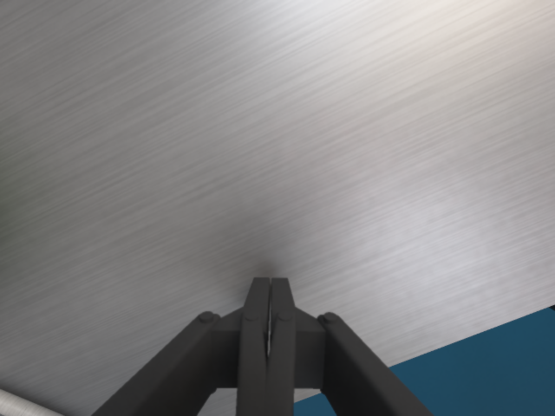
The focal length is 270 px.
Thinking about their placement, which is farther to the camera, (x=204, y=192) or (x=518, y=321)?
(x=518, y=321)

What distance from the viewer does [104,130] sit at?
11.4 cm

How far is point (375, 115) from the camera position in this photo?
0.113 metres

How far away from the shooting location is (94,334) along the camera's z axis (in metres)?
0.136

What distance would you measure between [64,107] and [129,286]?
83mm

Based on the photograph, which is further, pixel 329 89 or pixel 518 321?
pixel 518 321

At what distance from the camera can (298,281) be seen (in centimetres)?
12.9

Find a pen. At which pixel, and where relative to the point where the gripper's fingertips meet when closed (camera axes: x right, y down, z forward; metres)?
(22,406), offset (-0.129, 0.060, 0.014)

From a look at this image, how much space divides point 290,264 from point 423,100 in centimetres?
9.1

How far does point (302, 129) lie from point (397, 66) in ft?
0.148

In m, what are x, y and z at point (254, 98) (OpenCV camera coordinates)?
(-0.009, -0.045, 0.111)

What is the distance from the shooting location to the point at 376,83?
11.0 cm

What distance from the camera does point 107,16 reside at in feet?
0.341

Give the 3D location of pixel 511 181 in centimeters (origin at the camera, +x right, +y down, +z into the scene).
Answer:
(10.3, -1.2, 11.9)

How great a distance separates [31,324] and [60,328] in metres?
0.014

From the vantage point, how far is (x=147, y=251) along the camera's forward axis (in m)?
0.126

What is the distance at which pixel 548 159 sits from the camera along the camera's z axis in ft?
0.383
